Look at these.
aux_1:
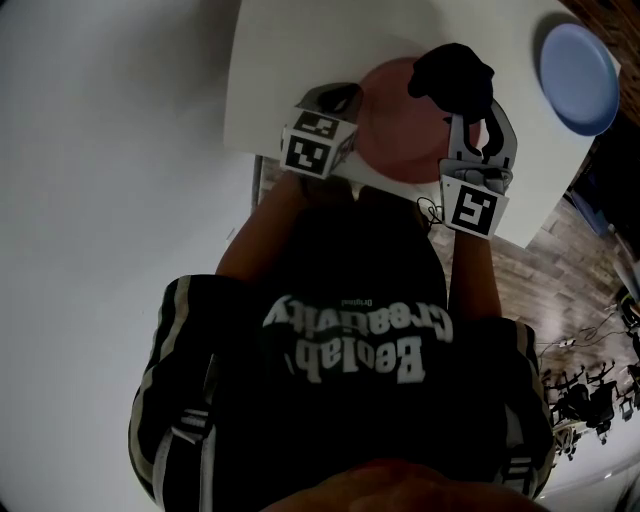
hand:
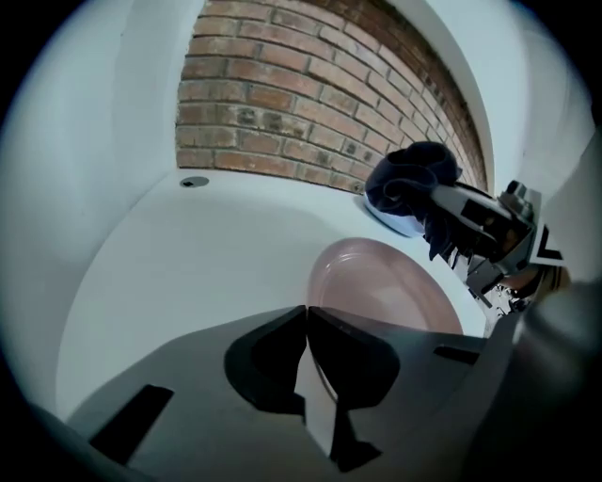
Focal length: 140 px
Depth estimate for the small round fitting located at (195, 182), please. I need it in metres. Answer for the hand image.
0.263

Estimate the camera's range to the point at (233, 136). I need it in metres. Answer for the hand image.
0.296

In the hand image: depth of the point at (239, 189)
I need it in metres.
0.288

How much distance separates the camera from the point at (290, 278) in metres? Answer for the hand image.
0.163

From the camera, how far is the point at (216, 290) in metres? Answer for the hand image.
0.128

